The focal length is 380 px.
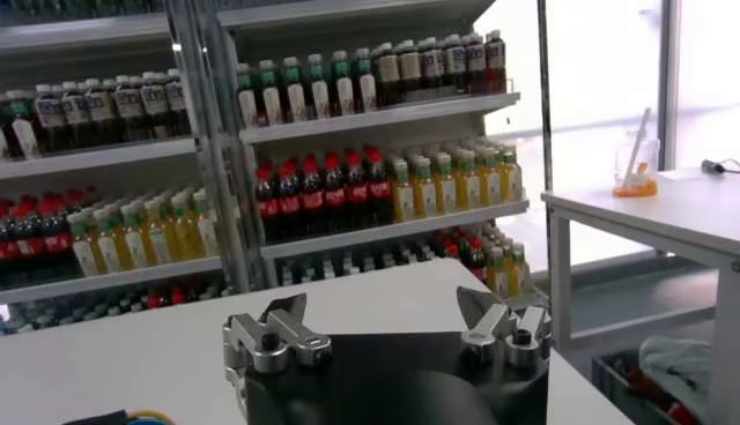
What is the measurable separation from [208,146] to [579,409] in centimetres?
99.8

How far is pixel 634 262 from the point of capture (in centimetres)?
207.7

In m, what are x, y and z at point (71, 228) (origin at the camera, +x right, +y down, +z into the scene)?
(-0.899, 0.033, 1.125)

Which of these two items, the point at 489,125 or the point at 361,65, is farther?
the point at 489,125

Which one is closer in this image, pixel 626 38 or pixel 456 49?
pixel 456 49

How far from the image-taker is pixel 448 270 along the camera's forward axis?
0.65 meters

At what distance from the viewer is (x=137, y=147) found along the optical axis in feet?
3.62

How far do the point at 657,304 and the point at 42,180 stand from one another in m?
2.67

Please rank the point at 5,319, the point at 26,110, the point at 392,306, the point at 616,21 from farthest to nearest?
the point at 616,21, the point at 5,319, the point at 26,110, the point at 392,306

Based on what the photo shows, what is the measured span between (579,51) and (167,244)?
1.88 meters

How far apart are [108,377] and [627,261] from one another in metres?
2.33

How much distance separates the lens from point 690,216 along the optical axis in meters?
0.75

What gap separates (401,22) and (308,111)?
0.51 metres

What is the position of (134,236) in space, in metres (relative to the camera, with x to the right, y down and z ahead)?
(-0.720, 0.058, 1.144)

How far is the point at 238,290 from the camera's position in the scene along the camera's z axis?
1.11 metres

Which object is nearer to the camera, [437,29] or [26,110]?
[26,110]

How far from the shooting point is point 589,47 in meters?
1.75

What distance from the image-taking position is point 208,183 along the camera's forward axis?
104.0 centimetres

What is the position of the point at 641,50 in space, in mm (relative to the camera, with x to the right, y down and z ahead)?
(1264, -789, 1799)

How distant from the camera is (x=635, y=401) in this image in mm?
1134

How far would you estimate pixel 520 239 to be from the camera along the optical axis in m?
1.77

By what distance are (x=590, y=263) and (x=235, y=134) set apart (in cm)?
188.1

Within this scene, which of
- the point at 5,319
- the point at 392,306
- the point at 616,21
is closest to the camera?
the point at 392,306
